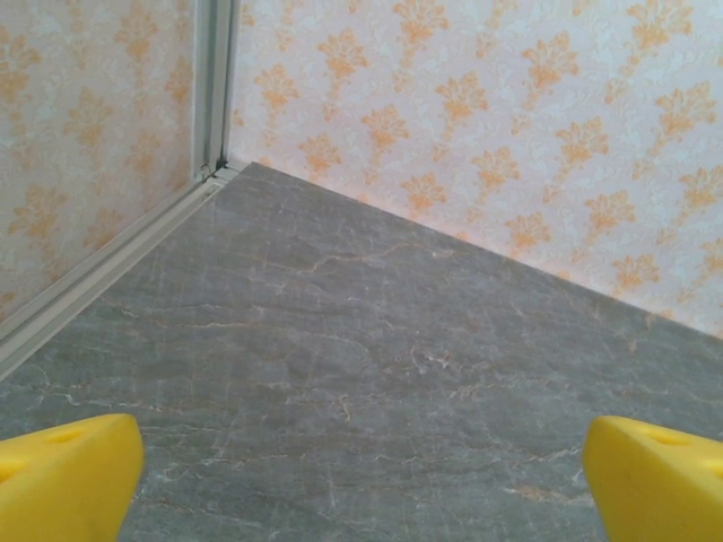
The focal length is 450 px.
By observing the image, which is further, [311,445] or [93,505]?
[311,445]

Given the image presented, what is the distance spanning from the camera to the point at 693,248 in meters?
0.52

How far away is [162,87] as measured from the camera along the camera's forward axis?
0.47m

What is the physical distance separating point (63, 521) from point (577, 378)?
1.508 ft

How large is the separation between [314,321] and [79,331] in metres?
0.19

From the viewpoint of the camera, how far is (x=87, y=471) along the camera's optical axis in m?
0.08

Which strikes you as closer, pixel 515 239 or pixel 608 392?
pixel 608 392

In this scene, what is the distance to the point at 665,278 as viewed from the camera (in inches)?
21.59

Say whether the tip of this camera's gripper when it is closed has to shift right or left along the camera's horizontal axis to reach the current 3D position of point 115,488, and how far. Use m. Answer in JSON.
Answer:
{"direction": "left", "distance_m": 0.048}

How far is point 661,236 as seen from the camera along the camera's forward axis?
0.52 m

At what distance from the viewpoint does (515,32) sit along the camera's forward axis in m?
0.45

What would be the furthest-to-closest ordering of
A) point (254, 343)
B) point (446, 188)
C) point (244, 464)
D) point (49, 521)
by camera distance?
point (446, 188), point (254, 343), point (244, 464), point (49, 521)

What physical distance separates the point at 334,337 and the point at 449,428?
124 millimetres

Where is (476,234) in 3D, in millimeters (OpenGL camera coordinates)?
(158, 50, -584)

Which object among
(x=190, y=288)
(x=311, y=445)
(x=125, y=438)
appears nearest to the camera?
(x=125, y=438)

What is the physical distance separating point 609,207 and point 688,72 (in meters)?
0.15

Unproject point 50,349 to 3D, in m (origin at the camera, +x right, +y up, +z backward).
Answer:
(-0.226, -0.057, -0.325)

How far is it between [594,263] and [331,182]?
356mm

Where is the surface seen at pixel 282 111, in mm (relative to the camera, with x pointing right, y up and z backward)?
(-92, 204, -561)

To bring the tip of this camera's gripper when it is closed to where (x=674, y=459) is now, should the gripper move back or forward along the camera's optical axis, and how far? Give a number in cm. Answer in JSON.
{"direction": "back", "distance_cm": 2.3}

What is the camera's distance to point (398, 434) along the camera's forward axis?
34.5cm

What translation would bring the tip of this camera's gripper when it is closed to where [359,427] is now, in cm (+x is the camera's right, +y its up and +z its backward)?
(0.2, -8.5, -24.8)

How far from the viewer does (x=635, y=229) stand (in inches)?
20.66

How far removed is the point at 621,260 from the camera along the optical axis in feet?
1.81

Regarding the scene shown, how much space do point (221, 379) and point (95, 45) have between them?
0.973 ft

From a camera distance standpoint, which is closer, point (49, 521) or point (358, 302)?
point (49, 521)

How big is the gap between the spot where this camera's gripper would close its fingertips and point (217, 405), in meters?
0.26
